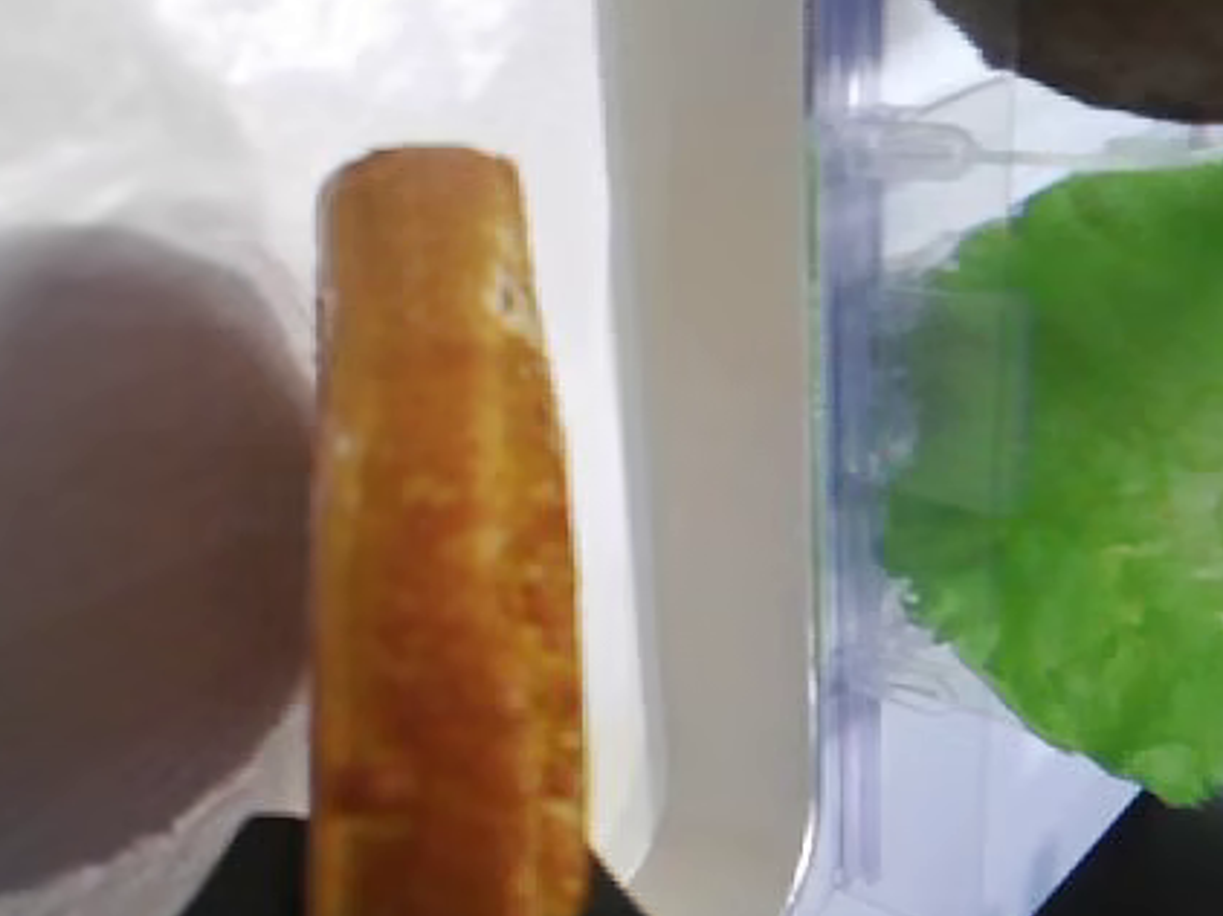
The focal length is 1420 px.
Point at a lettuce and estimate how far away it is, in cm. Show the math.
Pixel: (1108, 500)
Opposite edges: (1107, 175), (1107, 763)
Apparent span = 763 - 175 = 588 px
Actual span ~ 10.2 cm
Depth = focal length * actual span / apparent span = 1420 * 10.2 / 588 = 24.6 cm
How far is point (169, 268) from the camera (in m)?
0.150
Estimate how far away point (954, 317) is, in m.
0.244
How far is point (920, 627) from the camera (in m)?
0.272
